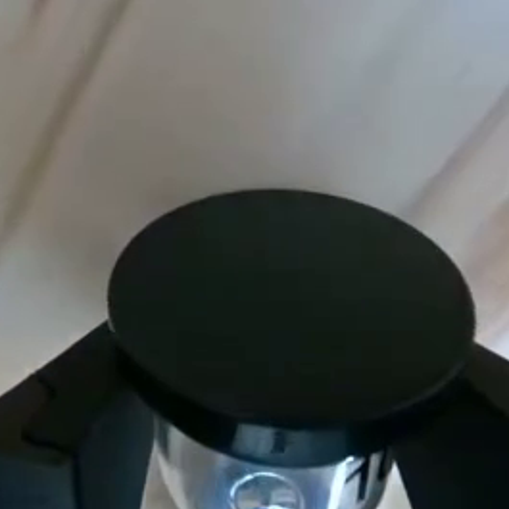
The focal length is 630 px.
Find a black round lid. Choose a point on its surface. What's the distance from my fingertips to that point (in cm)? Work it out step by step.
Where the fingertips would meet: pixel (269, 326), depth: about 10.9 cm
Black round lid: pixel (294, 319), depth: about 8.1 cm
Ahead = object depth - fingertip depth = 8.1 - 10.9 = -2.8 cm
Right of the fingertips: about 0.1 cm
Down from the fingertips: about -0.6 cm
Distance = sqrt(ahead^2 + right^2 + down^2) = sqrt((-2.8)^2 + 0.1^2 + (-0.6)^2) = 2.9 cm
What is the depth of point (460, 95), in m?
0.10
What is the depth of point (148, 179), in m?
0.10
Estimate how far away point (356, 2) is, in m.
0.09
